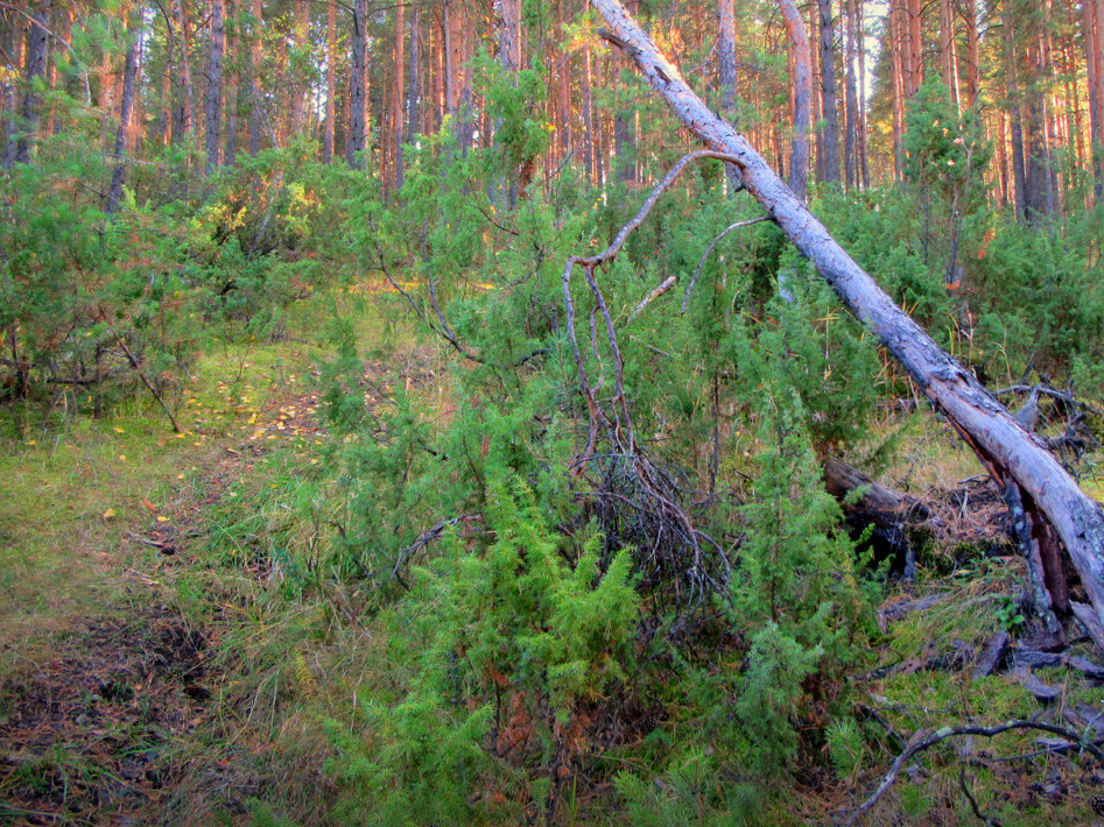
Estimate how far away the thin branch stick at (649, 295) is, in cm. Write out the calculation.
Opposite edges: (628, 316), (676, 277)
Actual size: about 30.9 cm
Apparent size = sqrt((676 - 628)^2 + (316 - 277)^2) = 62 px
Focal length: about 660 px
Distance from the camera = focal length * actual size / apparent size = 660 * 30.9 / 62 = 328.9 cm
